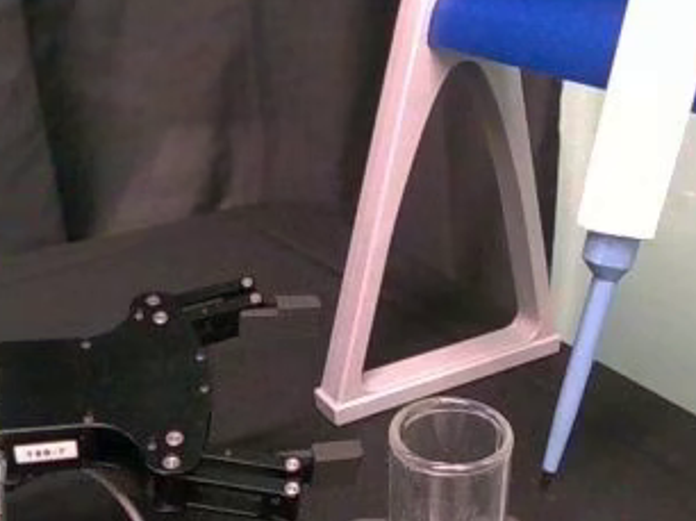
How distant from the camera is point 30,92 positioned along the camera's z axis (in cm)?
68.1

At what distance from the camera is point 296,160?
2.677 ft

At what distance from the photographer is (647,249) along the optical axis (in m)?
0.87

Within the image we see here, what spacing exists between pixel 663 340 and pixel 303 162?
0.40 m

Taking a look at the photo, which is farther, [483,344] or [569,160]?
[569,160]

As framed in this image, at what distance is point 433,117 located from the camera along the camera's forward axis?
87.8cm

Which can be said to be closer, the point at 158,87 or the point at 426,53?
the point at 426,53

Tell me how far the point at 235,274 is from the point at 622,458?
0.33m

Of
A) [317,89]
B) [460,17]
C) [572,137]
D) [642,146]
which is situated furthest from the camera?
[572,137]

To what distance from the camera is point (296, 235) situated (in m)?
0.75

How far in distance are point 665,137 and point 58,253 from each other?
537 millimetres

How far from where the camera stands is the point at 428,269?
2.207 ft

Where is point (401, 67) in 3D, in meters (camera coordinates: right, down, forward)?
(0.027, -0.097, 0.449)

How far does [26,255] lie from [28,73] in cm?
14.2

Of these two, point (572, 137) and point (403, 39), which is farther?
point (572, 137)

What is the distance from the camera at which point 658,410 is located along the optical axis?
50.1 cm

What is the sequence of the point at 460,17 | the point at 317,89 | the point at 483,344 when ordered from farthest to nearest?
the point at 317,89 > the point at 483,344 > the point at 460,17

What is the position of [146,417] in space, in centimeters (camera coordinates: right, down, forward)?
(-7.1, 5.6, 31.8)

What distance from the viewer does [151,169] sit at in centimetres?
76.0

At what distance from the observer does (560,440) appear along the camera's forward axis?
347 mm

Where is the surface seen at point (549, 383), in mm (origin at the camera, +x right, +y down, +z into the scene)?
(121, 74, 538)

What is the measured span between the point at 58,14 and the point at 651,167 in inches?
20.39

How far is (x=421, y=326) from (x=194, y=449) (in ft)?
1.02
